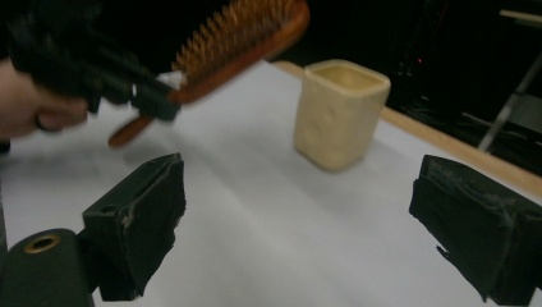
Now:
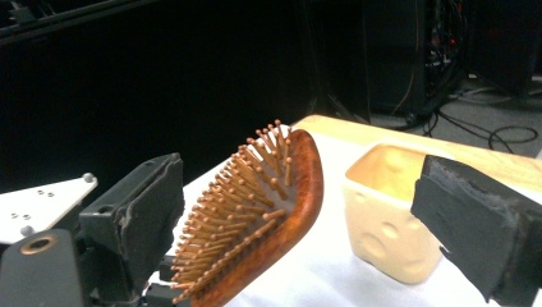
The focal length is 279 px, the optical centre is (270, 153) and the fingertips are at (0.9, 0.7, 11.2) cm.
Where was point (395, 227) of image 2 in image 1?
[335, 112]
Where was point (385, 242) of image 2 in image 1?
[322, 128]
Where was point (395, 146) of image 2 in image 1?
[353, 70]
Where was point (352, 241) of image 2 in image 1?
[295, 134]
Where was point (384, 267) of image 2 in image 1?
[313, 155]
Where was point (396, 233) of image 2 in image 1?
[333, 118]
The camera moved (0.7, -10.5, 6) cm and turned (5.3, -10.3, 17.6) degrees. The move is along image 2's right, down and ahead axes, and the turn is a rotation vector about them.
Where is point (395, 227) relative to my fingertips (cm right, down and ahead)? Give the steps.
Same point in image 1: (335, 112)
Lens distortion: small
With the camera's turn undone = (335, 112) rotated by (-5.3, 10.3, -17.6) degrees = (376, 110)
Disparity in y = 110 − 227 = -117 px
Pixels from centre = 110 − 153 = -43 px
Depth = (focal length × move down − pixels from centre × move ahead) / disparity = (279 × (-10.5) − (-43) × 6) / (-117) = (-2929.5 − (-258)) / (-117) = -2671.5 / (-117) = 22.8 cm
Right of the camera = (x − centre x) × depth / focal length = (395 − 270) × 22.8 / 279 = 10.2 cm
Down from the camera = (y − centre y) × depth / focal length = (227 − 153) × 22.8 / 279 = 6.0 cm
From the fingertips = (right, down, depth) − fingertips = (10.2, 6.0, 22.8) − (0.9, 0.7, 11.2) = (9.3, 5.3, 11.6) cm
Between the fingers? no
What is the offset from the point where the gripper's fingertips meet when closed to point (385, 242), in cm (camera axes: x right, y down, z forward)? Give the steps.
Same point in image 1: (322, 128)
Lens distortion: small
With the camera's turn undone = (322, 128) rotated by (-5.3, 10.3, -17.6) degrees = (368, 130)
Disparity in y = 130 − 242 = -112 px
Pixels from centre = 130 − 153 = -23 px
Depth = (focal length × move down − pixels from centre × move ahead) / disparity = (279 × (-10.5) − (-23) × 6) / (-112) = (-2929.5 − (-138)) / (-112) = -2791.5 / (-112) = 24.9 cm
Right of the camera = (x − centre x) × depth / focal length = (385 − 270) × 24.9 / 279 = 10.3 cm
Down from the camera = (y − centre y) × depth / focal length = (242 − 153) × 24.9 / 279 = 7.9 cm
From the fingertips = (right, down, depth) − fingertips = (10.3, 7.9, 24.9) − (0.9, 0.7, 11.2) = (9.4, 7.2, 13.7) cm
Between the fingers? no
